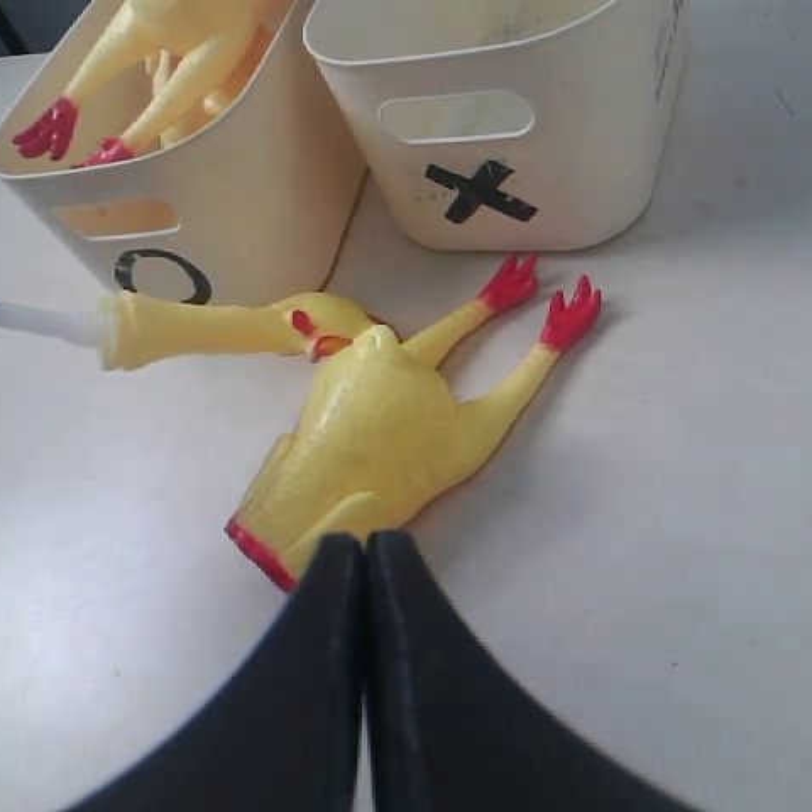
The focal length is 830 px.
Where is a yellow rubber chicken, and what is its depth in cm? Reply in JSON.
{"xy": [384, 440], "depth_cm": 36.5}
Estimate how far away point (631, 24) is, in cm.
37.9
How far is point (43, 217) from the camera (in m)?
0.473
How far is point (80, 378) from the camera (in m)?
0.560
